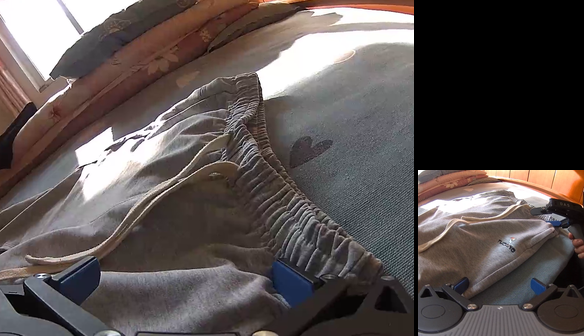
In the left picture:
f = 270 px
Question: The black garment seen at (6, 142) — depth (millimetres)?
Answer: About 977 mm from the camera.

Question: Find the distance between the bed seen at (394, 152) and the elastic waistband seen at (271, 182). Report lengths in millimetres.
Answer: Looks like 97 mm.

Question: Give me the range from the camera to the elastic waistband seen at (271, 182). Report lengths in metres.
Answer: Depth: 0.174 m.

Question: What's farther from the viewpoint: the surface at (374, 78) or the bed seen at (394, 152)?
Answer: I'd go with the surface at (374, 78).

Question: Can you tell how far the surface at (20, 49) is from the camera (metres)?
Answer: Approximately 2.163 m.

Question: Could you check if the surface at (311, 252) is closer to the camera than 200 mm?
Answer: Yes.

